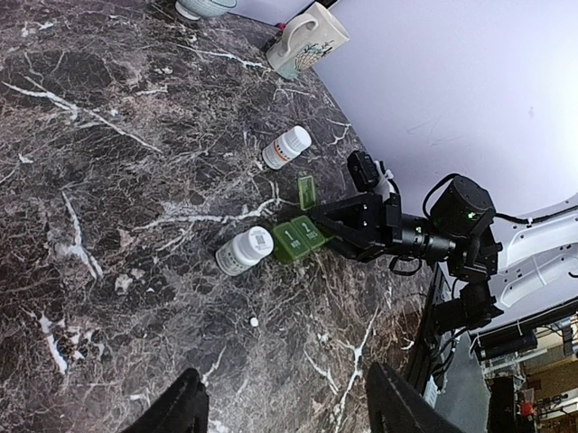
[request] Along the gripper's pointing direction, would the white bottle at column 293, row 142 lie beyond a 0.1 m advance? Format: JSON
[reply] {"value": true}
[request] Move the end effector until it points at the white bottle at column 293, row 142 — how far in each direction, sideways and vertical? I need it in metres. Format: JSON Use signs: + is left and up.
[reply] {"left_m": -0.011, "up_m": 0.023}
